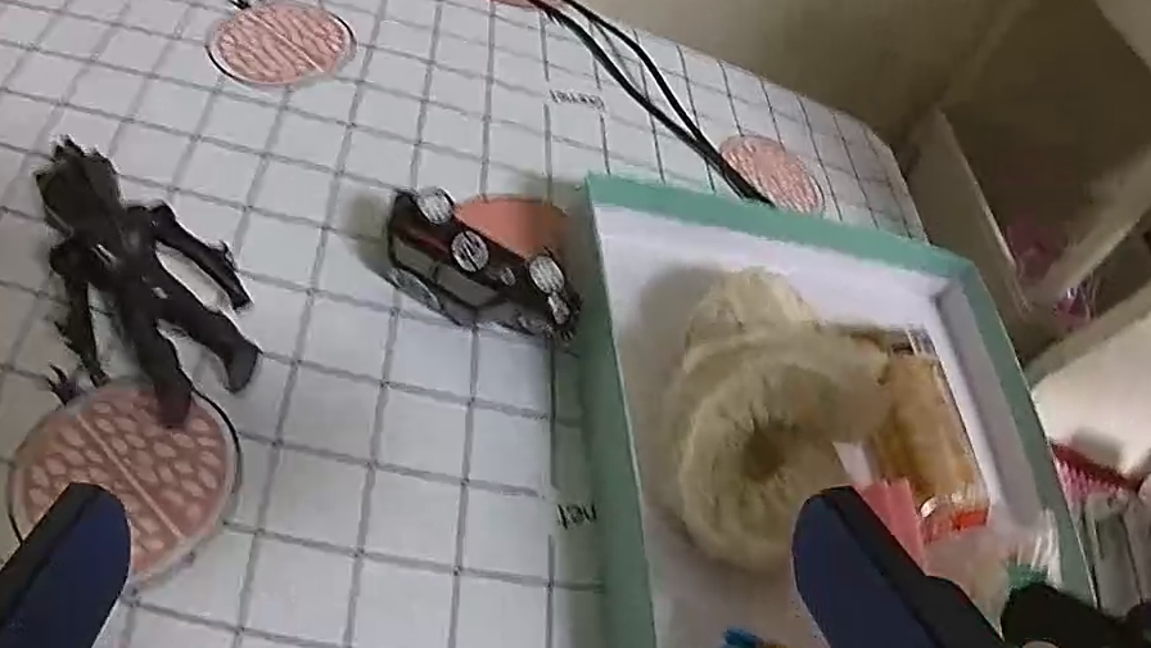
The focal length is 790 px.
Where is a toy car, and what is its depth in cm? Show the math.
Pixel: (463, 273)
Edges: (388, 221), (573, 329)
Size in the image = √((573 − 388)² + (329 − 221)²) = 214 px
Actual size ≈ 7.2 cm
Depth = focal length × actual size / size in the image = 790 × 7.2 / 214 = 26.6 cm
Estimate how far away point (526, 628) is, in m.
0.215
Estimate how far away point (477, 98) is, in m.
0.361
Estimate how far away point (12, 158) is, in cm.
26.1
